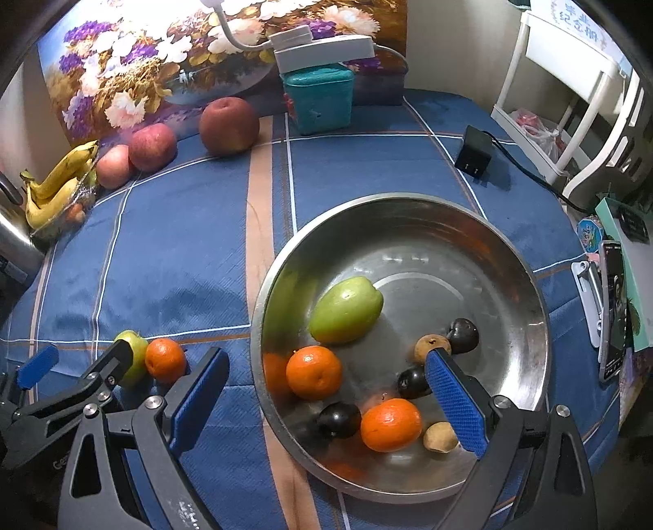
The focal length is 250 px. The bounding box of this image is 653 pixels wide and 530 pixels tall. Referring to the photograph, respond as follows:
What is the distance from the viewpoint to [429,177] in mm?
248

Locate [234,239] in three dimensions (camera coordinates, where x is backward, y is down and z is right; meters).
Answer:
(-0.217, -0.037, -0.084)

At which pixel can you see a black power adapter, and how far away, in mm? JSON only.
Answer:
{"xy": [473, 152], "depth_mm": 223}

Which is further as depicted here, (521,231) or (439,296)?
(521,231)

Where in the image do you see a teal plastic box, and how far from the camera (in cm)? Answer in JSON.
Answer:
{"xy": [318, 98], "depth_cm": 23.5}

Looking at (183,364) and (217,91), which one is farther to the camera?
(217,91)

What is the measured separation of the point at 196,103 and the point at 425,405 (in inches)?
17.99

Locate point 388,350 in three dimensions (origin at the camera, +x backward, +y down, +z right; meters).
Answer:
(-0.178, 0.053, 0.047)

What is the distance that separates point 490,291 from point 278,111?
0.364 m

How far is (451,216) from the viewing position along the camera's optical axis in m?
0.193

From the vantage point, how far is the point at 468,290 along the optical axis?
0.194 m

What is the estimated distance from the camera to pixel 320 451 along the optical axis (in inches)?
5.17

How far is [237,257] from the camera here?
0.687 feet

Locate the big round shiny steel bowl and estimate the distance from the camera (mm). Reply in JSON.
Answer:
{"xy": [408, 220], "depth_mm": 204}

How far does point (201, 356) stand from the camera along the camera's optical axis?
0.583 ft

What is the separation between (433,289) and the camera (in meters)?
0.197

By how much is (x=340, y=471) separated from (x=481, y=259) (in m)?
0.203

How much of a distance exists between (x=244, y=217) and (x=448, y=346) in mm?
209

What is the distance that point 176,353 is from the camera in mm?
159
